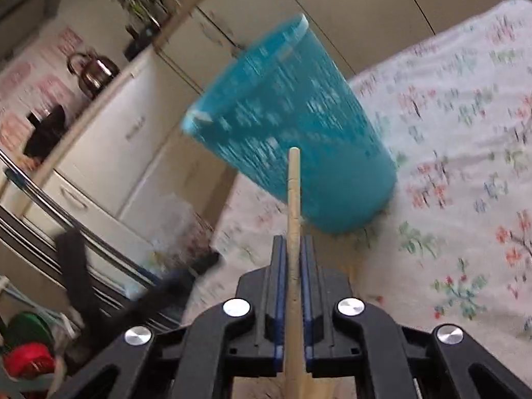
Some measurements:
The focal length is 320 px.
Q: Teleop here, how wide is the basket so I can set the jaws?
A: 10.5cm
Q: For the log: distance between the cloth at x=525, y=134 and the basket at x=294, y=127?
A: 18.1cm
Q: How far does the camera sit from the cloth?
A: 19.7cm
